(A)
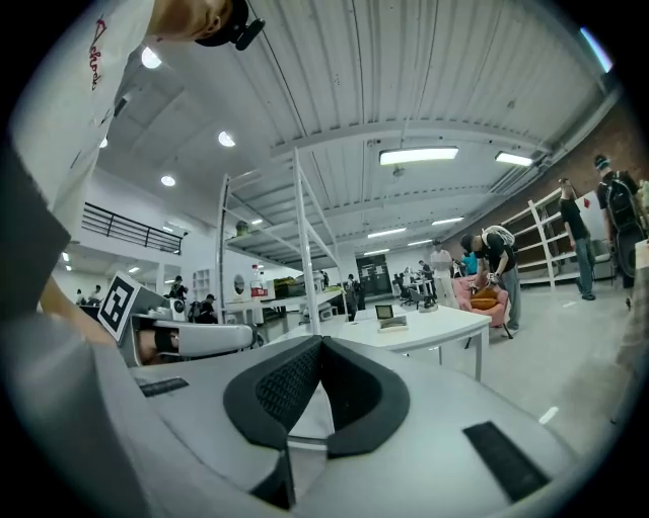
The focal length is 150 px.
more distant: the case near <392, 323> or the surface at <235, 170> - The surface at <235, 170>.
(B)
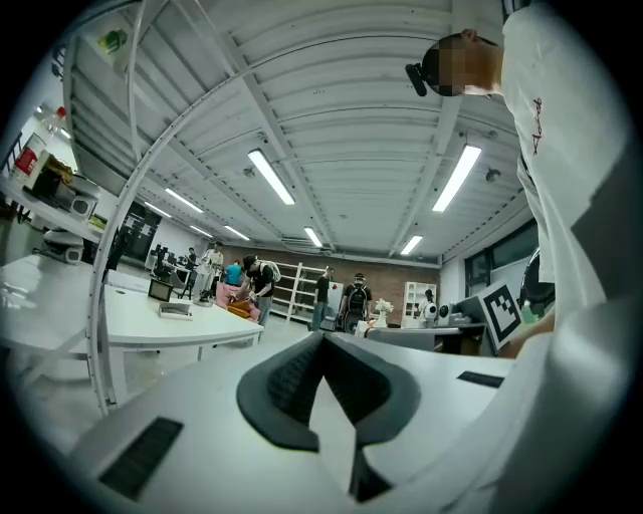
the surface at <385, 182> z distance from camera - 2.19 meters.
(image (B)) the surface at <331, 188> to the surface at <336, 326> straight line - 3.54 meters.
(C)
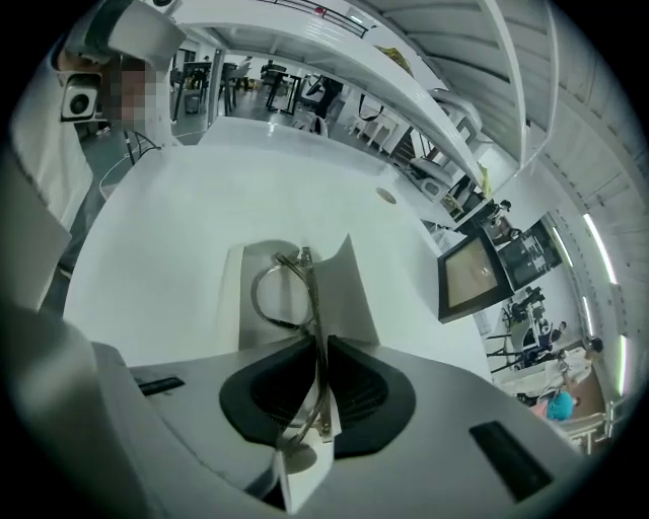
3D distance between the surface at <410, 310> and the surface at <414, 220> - 0.24 meters.
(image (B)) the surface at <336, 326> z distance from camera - 4.01 meters.
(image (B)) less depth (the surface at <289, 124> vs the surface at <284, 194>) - The surface at <289, 124>.
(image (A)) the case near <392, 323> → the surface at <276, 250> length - 1.04 meters.
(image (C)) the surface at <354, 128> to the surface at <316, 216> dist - 4.00 meters.
